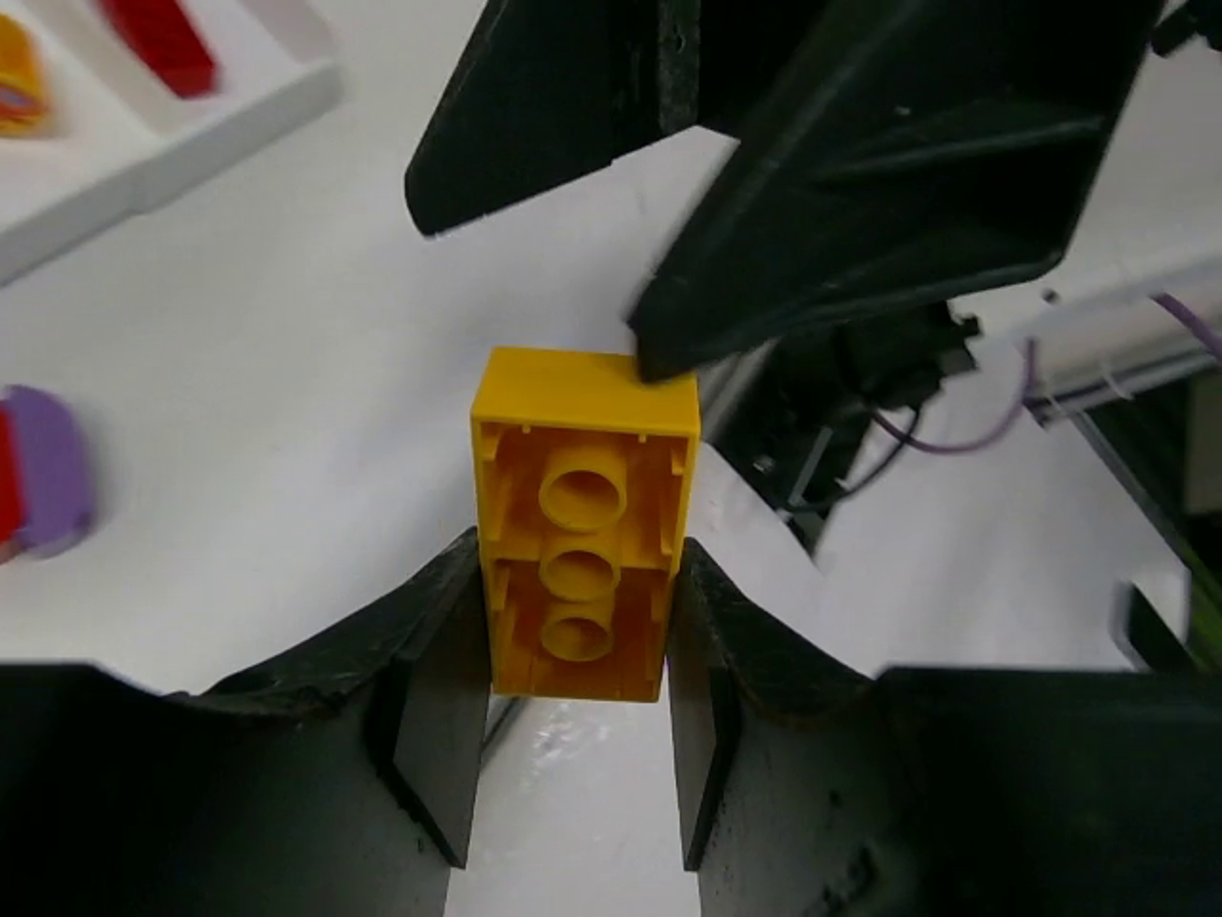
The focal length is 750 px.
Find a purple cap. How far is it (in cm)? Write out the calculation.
Pixel: (48, 444)
Endpoints: (43, 391), (58, 553)
Span in the image = √((58 − 43)² + (553 − 391)²) = 163 px
Physical span ≈ 6.3 cm
Distance from the camera = focal length × physical span / span in the image = 750 × 6.3 / 163 = 29.0 cm
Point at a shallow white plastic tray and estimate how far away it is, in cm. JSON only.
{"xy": [125, 144], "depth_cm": 35.5}
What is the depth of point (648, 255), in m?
0.533
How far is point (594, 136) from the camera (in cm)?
16.8
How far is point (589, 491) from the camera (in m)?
0.122
